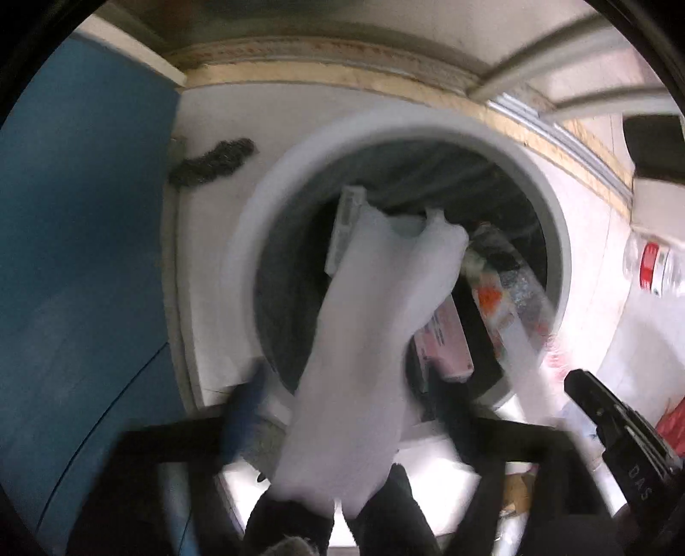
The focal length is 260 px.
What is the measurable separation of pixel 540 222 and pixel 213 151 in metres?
0.440

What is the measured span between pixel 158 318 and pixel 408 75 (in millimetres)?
548

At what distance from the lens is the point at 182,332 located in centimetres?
41.2

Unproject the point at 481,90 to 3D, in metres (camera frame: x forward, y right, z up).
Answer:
(0.300, 0.230, 0.336)

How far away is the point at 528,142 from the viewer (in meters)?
0.360

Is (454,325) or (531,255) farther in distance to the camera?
(454,325)

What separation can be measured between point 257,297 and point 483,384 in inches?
7.83

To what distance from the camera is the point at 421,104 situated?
345 mm

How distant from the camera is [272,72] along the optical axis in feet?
1.012

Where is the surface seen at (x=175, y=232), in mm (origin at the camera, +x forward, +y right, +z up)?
(362, -284, 95)

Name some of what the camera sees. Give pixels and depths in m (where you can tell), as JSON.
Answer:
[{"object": "pink box", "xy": [445, 342], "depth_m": 0.215}, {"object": "blue panel", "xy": [86, 214]}]

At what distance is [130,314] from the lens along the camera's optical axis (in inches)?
8.90

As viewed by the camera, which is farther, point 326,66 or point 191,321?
point 191,321

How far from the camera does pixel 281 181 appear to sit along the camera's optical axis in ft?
0.495

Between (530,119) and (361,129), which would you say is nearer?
(361,129)

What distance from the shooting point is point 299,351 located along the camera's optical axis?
21.0 cm

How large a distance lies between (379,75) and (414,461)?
90.4 cm

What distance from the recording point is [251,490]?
59.7cm
